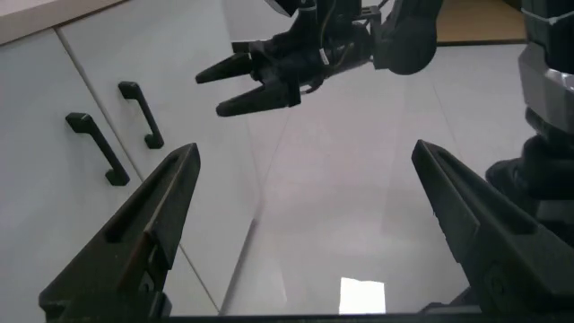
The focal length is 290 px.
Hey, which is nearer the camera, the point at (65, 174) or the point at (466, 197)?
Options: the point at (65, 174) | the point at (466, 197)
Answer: the point at (466, 197)
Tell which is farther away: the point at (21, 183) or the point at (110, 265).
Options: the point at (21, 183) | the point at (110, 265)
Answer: the point at (21, 183)
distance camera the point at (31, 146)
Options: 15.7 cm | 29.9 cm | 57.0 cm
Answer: 29.9 cm
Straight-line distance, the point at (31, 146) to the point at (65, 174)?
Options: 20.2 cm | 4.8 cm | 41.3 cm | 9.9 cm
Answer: 4.8 cm
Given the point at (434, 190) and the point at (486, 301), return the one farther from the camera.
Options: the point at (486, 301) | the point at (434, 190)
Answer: the point at (434, 190)
